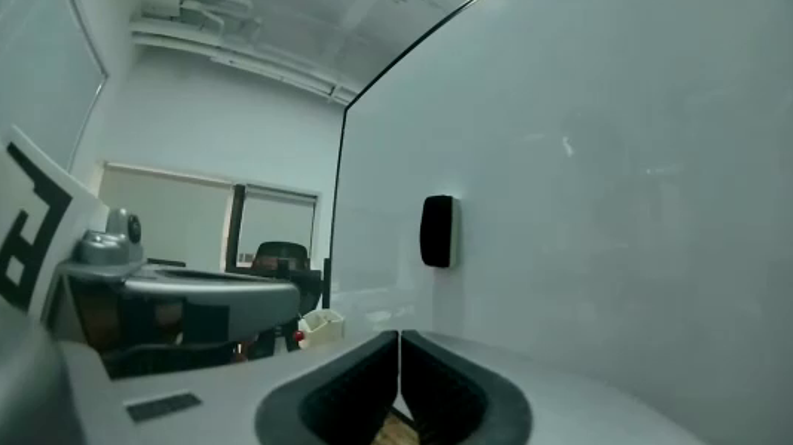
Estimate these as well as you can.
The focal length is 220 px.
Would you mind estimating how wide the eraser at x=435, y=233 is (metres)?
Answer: 0.07 metres.
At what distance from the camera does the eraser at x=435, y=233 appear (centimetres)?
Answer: 35 centimetres.
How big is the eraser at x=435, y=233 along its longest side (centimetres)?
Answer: 11 centimetres.
